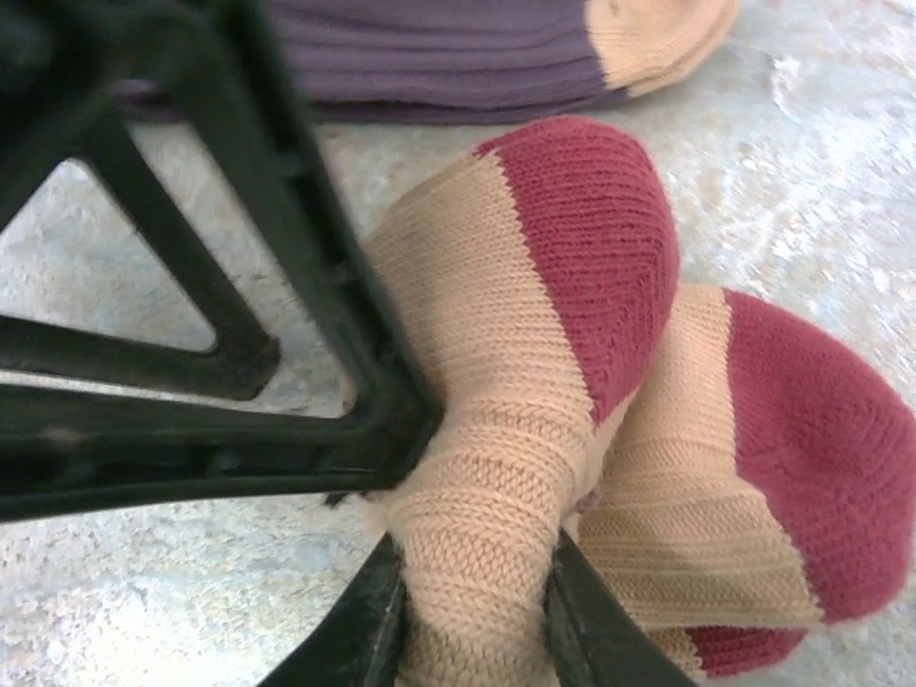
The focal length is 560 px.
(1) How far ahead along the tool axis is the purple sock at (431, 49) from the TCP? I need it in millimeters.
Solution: 124 mm.
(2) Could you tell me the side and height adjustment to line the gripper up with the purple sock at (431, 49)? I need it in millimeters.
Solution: Left: 14 mm; up: 79 mm.
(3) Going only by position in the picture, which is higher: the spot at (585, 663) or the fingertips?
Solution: The fingertips.
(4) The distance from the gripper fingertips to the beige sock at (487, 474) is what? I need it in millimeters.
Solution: 29 mm.
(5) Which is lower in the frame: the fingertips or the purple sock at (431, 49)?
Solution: The fingertips.
